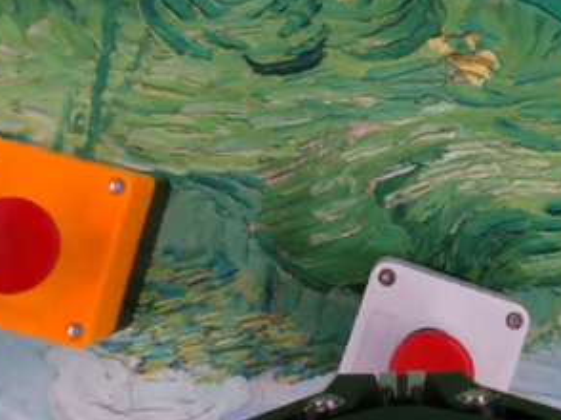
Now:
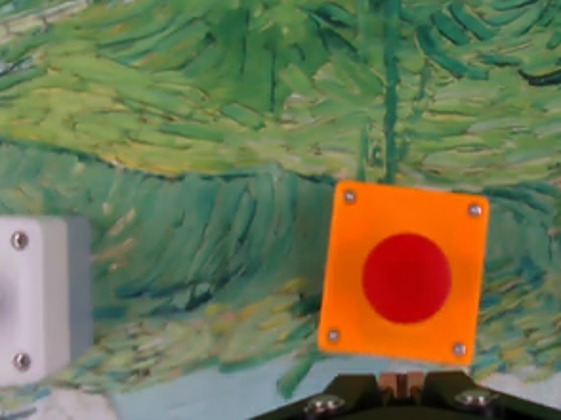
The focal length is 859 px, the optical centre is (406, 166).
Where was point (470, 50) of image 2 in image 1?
[195, 27]
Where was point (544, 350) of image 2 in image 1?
[223, 351]
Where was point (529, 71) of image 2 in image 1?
[255, 57]
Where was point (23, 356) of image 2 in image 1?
out of view
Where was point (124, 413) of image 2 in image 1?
out of view
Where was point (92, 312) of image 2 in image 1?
out of view
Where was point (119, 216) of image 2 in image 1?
out of view
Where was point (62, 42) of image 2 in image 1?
out of view
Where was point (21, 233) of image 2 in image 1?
out of view
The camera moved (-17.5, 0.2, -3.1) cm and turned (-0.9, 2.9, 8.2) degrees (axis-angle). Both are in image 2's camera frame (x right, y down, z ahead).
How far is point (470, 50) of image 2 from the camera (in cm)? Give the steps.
In image 1: (195, 27)
Lens distortion: small
Without the rotation = (195, 27) rotated by (0.9, -2.9, -8.2) degrees = (129, 46)
Shift in x = 129 − 470 = -341 px
Pixels from centre = 129 − 406 = -277 px
Depth = (focal length × move right − pixels from centre × move ahead) / shift = (859 × (-17.5) − (-277) × (-3.1)) / (-341) = (-15032.5 − 858.7) / (-341) = -15891.2 / (-341) = 46.6 cm
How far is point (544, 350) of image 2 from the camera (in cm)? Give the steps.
In image 1: (223, 351)
Lens distortion: small
Without the rotation = (223, 351) rotated by (0.9, -2.9, -8.2) degrees = (206, 366)
Shift in x = 206 − 544 = -338 px
Pixels from centre = 206 − 406 = -200 px
Depth = (focal length × move right − pixels from centre × move ahead) / shift = (859 × (-17.5) − (-200) × (-3.1)) / (-338) = (-15032.5 − 620) / (-338) = -15652.5 / (-338) = 46.3 cm
